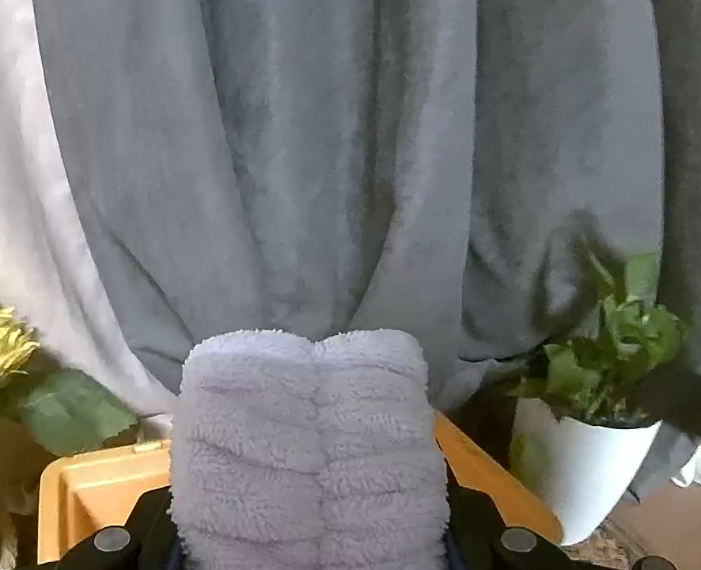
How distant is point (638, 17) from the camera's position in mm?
321

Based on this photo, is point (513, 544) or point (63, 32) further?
point (63, 32)

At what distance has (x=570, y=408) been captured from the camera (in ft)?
1.131

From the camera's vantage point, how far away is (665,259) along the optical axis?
0.409 metres

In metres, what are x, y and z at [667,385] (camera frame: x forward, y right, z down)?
(0.127, 0.100, 0.029)

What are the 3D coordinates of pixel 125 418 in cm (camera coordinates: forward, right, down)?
(32.6, -16.8, 9.8)

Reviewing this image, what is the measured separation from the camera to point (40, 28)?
301mm

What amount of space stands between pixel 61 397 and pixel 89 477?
0.064 metres

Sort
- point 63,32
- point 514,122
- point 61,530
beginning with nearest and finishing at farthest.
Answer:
1. point 61,530
2. point 63,32
3. point 514,122

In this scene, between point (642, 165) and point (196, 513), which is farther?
point (642, 165)

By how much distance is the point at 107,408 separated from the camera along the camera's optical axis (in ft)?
1.057

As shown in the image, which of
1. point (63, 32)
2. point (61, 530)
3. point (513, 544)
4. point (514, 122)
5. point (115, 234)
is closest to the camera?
point (513, 544)

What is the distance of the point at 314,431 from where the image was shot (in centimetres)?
8.6

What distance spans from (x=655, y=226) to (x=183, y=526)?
1.522 ft

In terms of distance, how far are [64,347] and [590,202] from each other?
46.8 centimetres

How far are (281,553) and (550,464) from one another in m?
0.358

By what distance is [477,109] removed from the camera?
1.435 ft

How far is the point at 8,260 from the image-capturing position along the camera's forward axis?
11.73 inches

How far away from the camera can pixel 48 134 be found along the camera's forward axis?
0.346m

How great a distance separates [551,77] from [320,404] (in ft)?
1.286

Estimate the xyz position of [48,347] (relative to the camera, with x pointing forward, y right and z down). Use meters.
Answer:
(0.334, -0.241, 0.046)

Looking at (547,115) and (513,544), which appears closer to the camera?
(513,544)

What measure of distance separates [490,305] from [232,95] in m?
0.341
